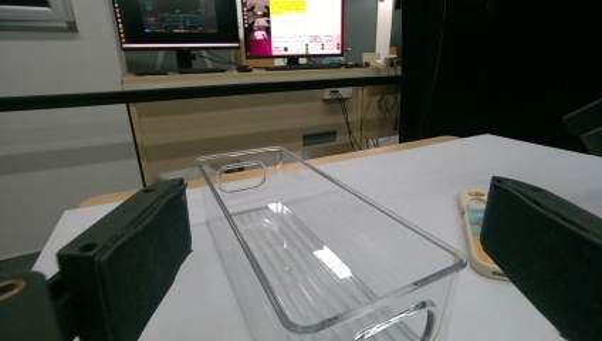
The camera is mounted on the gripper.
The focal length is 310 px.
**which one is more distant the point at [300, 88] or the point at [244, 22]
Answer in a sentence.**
For the point at [300, 88] versus the point at [244, 22], the deeper object is the point at [244, 22].

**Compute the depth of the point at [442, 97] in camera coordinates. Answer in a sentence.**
The estimated depth of the point at [442, 97] from the camera is 1.63 metres.

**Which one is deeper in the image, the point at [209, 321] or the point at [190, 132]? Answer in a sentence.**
Comparing the point at [209, 321] and the point at [190, 132], the more distant object is the point at [190, 132].

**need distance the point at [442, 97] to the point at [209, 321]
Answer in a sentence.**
The direct distance between the point at [442, 97] and the point at [209, 321] works out to 1.71 metres.

